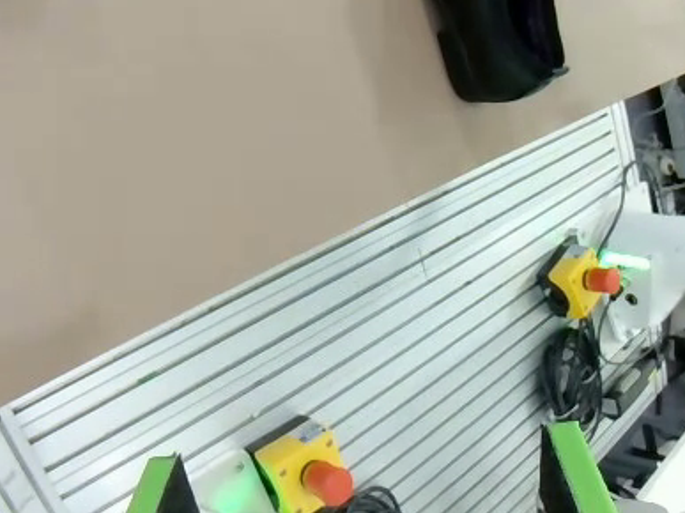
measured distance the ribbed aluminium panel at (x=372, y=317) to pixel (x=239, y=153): 31.5 cm.
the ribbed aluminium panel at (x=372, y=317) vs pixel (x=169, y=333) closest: Pixel (x=169, y=333).
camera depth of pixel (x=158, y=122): 41.8 cm.
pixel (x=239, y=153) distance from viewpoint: 45.6 cm.
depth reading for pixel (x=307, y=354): 66.7 cm.
